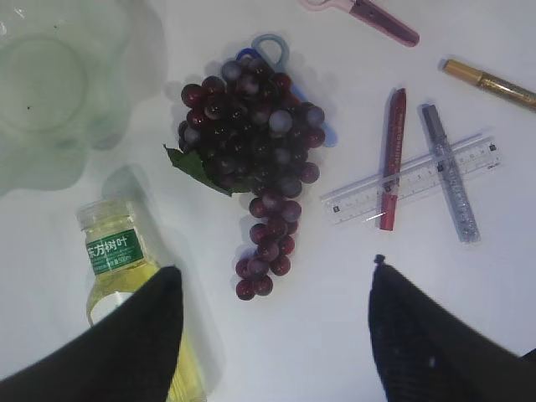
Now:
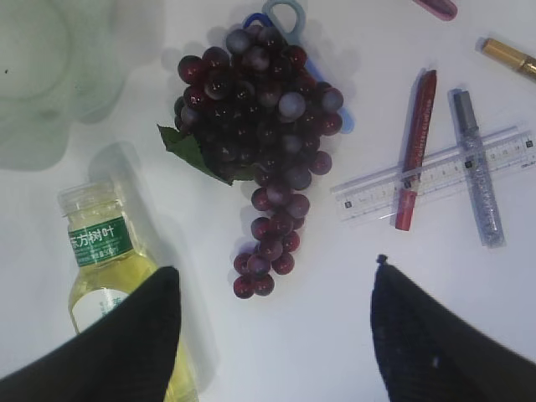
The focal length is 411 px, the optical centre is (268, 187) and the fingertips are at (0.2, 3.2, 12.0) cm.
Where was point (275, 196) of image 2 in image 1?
[270, 202]
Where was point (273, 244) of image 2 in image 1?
[270, 245]
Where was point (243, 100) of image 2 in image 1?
[238, 119]
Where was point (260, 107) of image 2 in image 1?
[253, 125]
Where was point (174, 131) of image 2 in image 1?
[178, 152]
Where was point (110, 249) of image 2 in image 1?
[123, 258]
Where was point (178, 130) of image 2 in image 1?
[182, 150]
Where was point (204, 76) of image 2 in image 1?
[204, 100]
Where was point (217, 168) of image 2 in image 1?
[218, 180]
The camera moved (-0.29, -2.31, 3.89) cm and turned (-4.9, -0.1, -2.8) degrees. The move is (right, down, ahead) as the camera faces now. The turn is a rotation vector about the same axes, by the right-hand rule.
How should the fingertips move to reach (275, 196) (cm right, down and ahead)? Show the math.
Same point in image 1: (270, 202)
Lens distortion: small
Without the rotation = (270, 202) rotated by (4.9, 0.1, 2.8) degrees = (271, 167)
Parallax in y = 167 − 196 = -29 px
Pixels from centre = 167 − 187 = -20 px
Depth = (focal length × move down − pixels from centre × move ahead) / parallax = (411 × (-2.31) − (-20) × 3.89) / (-29) = (-949.41 − (-77.8)) / (-29) = -871.61 / (-29) = 30.1 cm
Right of the camera = (x − centre x) × depth / focal length = (275 − 268) × 30.1 / 411 = 0.5 cm
Down from the camera = (y − centre y) × depth / focal length = (196 − 187) × 30.1 / 411 = 0.7 cm
Offset = (right, down, depth) − fingertips = (0.5, 0.7, 30.1) − (0.2, 3.2, 12.0) = (0.3, -2.5, 18.1) cm
Would closing now pinch that exact spot? no
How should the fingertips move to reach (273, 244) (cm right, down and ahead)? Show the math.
Same point in image 1: (270, 245)
Lens distortion: small
Without the rotation = (270, 245) rotated by (4.9, 0.1, 2.8) degrees = (269, 210)
Parallax in y = 210 − 244 = -34 px
Pixels from centre = 210 − 187 = 23 px
Depth = (focal length × move down − pixels from centre × move ahead) / parallax = (411 × (-2.31) − 23 × 3.89) / (-34) = (-949.41 − 89.47) / (-34) = -1038.88 / (-34) = 30.6 cm
Right of the camera = (x − centre x) × depth / focal length = (273 − 268) × 30.6 / 411 = 0.4 cm
Down from the camera = (y − centre y) × depth / focal length = (244 − 187) × 30.6 / 411 = 4.2 cm
Offset = (right, down, depth) − fingertips = (0.4, 4.2, 30.6) − (0.2, 3.2, 12.0) = (0.2, 1.0, 18.6) cm
Would closing now pinch that exact spot? no
